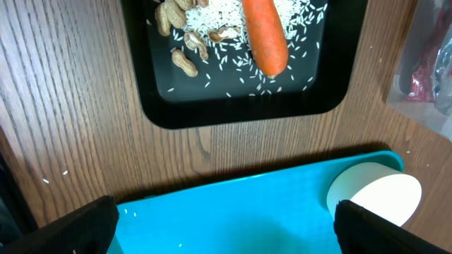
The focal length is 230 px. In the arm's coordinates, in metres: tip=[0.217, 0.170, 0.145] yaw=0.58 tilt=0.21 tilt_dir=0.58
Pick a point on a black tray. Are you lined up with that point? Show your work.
Black tray: pixel (200, 106)
Going straight down, the gripper lands at: (194, 96)
Gap right in the picture ~ 0.006 m
Gap up in the picture ~ -0.010 m
Picture right, in the arm's axes = (cos(yaw), sin(yaw)) = (cos(0.58), sin(0.58)) = (0.836, 0.548)
Picture up, in the arm's axes = (-sin(yaw), cos(yaw)) = (-0.548, 0.836)
Move = gap right * picture right + gap up * picture up = 0.006 * (0.836, 0.548) + (-0.010) * (-0.548, 0.836) = (0.010, -0.005) m
Target = tip + move = (0.217, 0.170) + (0.010, -0.005) = (0.227, 0.165) m
Length of the move = sqrt(0.010**2 + (-0.005)**2) = 0.011 m
Lined up (within 0.02 m)? 0.011 < 0.02, so yes
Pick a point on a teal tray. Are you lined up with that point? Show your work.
Teal tray: pixel (259, 214)
Going straight down, the gripper lands at: (194, 96)
Gap right in the picture ~ 0.081 m
Gap up in the picture ~ -0.179 m
Picture right, in the arm's axes = (cos(yaw), sin(yaw)) = (cos(0.58), sin(0.58)) = (0.836, 0.548)
Picture up, in the arm's axes = (-sin(yaw), cos(yaw)) = (-0.548, 0.836)
Move = gap right * picture right + gap up * picture up = 0.081 * (0.836, 0.548) + (-0.179) * (-0.548, 0.836) = (0.166, -0.105) m
Target = tip + move = (0.217, 0.170) + (0.166, -0.105) = (0.383, 0.065) m
Length of the move = sqrt(0.166**2 + (-0.105)**2) = 0.196 m
Lined up (within 0.02 m)? 0.196 >= 0.02, so no
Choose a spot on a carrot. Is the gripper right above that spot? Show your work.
Carrot: pixel (265, 31)
Going straight down, the gripper lands at: (194, 96)
Gap right in the picture ~ 0.059 m
Gap up in the picture ~ 0.061 m
Picture right, in the arm's axes = (cos(yaw), sin(yaw)) = (cos(0.58), sin(0.58)) = (0.836, 0.548)
Picture up, in the arm's axes = (-sin(yaw), cos(yaw)) = (-0.548, 0.836)
Move = gap right * picture right + gap up * picture up = 0.059 * (0.836, 0.548) + 0.061 * (-0.548, 0.836) = (0.016, 0.083) m
Target = tip + move = (0.217, 0.170) + (0.016, 0.083) = (0.233, 0.253) m
Length of the move = sqrt(0.016**2 + 0.083**2) = 0.085 m
Lined up (within 0.02 m)? 0.085 >= 0.02, so no
